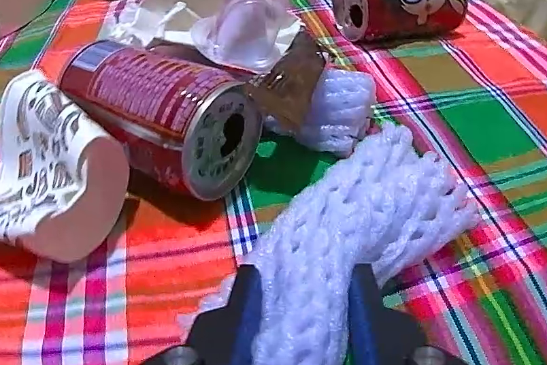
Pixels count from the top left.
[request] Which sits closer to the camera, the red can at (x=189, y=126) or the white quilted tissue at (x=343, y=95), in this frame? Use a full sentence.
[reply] Of the red can at (x=189, y=126) and the white quilted tissue at (x=343, y=95), the shallower in depth is the red can.
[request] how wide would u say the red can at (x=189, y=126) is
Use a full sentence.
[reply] The real width of the red can at (x=189, y=126) is roughly 4.5 cm.
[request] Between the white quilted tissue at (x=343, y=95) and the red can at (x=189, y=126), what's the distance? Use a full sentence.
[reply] The straight-line distance between the white quilted tissue at (x=343, y=95) and the red can at (x=189, y=126) is 7.3 cm.
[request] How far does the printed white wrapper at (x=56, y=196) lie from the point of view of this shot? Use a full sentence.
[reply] The z-distance from the camera to the printed white wrapper at (x=56, y=196) is 13.4 cm.
